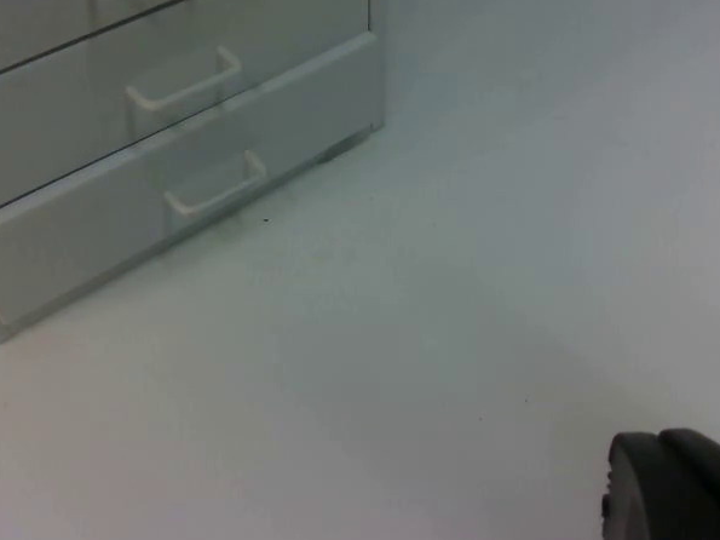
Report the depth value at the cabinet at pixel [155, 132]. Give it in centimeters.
The cabinet at pixel [155, 132] sits about 46.9cm away.
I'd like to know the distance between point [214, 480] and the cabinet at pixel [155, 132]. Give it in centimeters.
Best guess: 21.5cm.
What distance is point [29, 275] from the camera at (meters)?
Point [29, 275] sits about 0.455m away.
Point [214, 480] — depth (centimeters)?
41.2cm, roughly.
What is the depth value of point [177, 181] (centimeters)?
Somewhere near 49.0cm.
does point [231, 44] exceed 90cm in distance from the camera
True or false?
false
